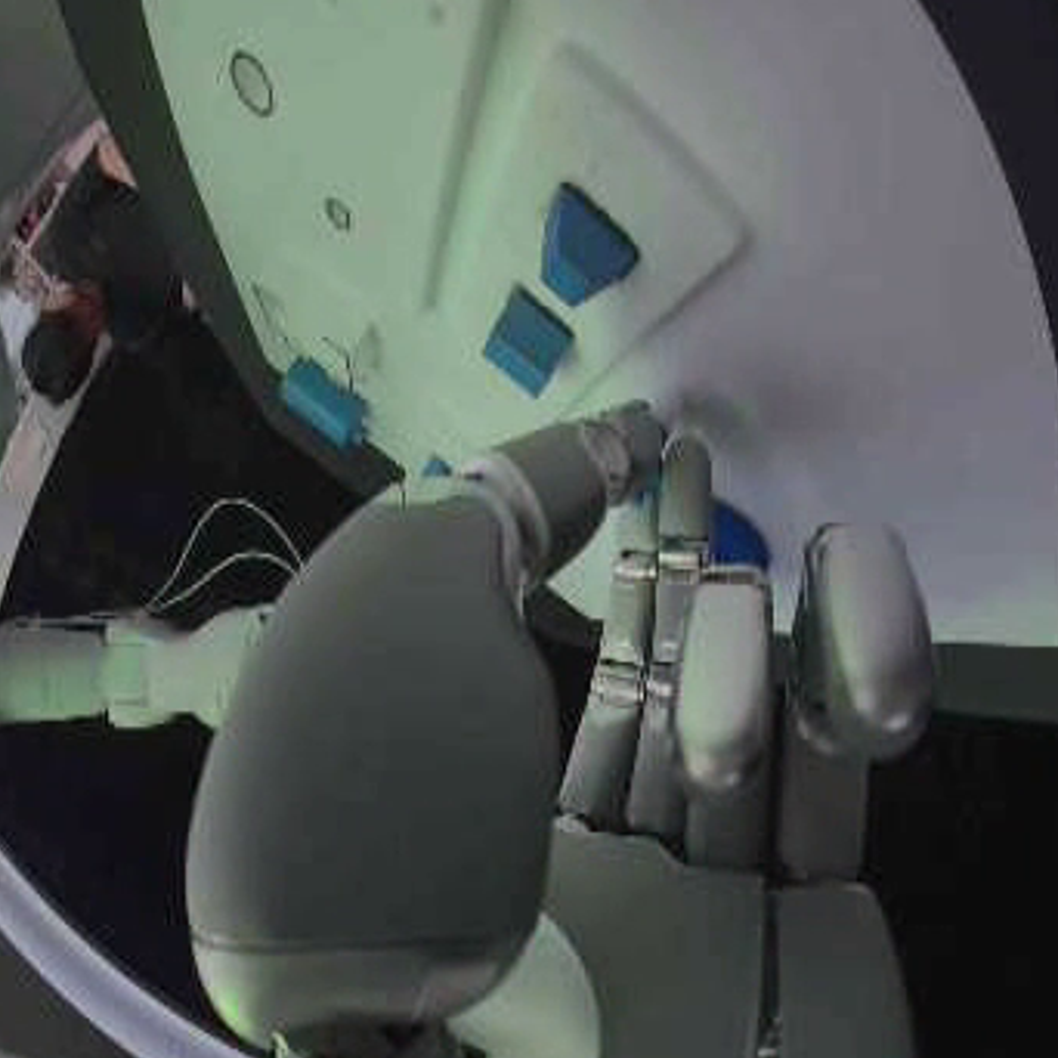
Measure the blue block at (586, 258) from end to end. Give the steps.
Real size ~ 1.7 cm
Edges: (549, 221), (610, 282)
Size in the image = sqrt((610 - 549)**2 + (282 - 221)**2) = 86 px
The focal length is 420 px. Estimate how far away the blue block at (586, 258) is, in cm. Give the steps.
Distance = focal length * real size / size in the image = 420 * 1.7 / 86 = 8.3 cm
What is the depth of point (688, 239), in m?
0.076
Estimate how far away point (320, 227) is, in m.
0.127
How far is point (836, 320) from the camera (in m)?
0.074
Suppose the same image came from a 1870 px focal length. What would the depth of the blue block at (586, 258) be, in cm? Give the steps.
Distance = focal length * real size / size in the image = 1870 * 1.7 / 86 = 37.0 cm
